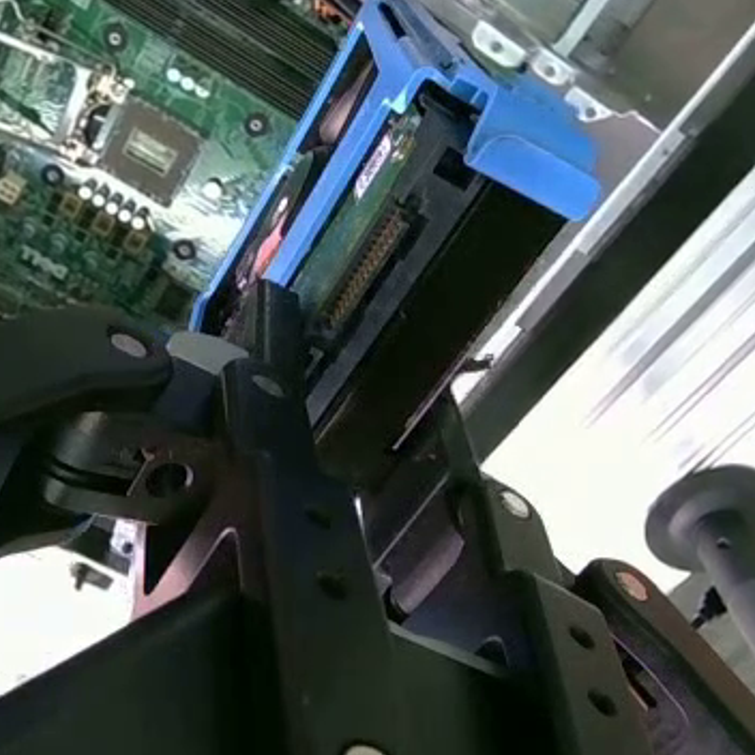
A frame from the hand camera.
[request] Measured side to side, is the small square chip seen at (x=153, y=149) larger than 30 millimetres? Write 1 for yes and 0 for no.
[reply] 1
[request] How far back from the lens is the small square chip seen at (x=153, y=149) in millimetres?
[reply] 412
